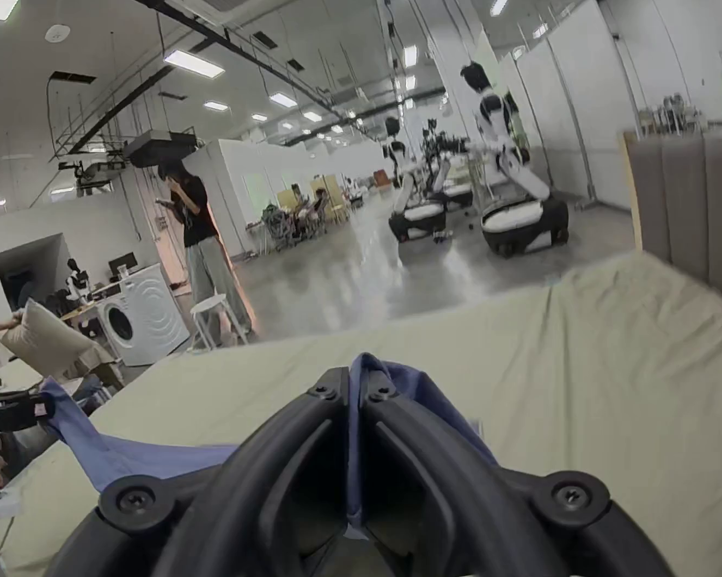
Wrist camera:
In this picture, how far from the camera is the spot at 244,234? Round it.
around 726cm
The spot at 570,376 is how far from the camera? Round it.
around 48cm
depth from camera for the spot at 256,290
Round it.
around 428cm
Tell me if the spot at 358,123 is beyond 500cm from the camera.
yes
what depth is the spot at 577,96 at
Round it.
around 206cm
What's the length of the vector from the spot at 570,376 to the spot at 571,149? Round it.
around 332cm
